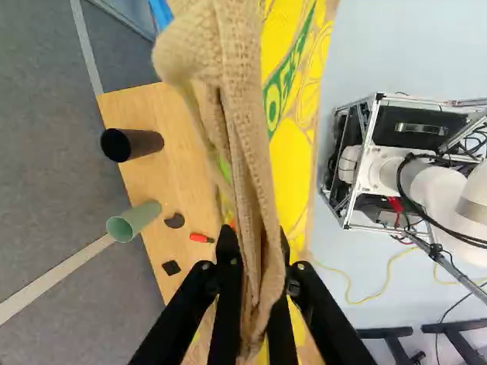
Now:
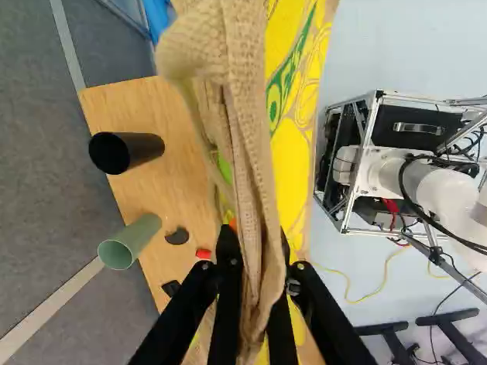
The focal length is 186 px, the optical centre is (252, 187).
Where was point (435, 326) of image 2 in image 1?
[441, 335]
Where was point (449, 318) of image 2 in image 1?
[457, 327]
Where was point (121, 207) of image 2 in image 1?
[129, 193]
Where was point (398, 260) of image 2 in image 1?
[402, 261]
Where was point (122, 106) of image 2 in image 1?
[131, 108]
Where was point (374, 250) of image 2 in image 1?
[375, 251]
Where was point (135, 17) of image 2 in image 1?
[150, 30]
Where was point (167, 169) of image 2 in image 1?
[167, 162]
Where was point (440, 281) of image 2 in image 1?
[448, 288]
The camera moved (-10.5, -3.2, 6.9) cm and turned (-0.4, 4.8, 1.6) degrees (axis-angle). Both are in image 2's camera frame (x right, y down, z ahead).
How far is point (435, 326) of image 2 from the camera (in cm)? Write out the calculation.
In image 1: (441, 335)
Lens distortion: too large to triangulate
Depth ≈ 165.7 cm
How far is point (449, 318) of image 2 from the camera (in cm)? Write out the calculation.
In image 1: (457, 327)
Lens distortion: too large to triangulate
Depth ≈ 160.2 cm
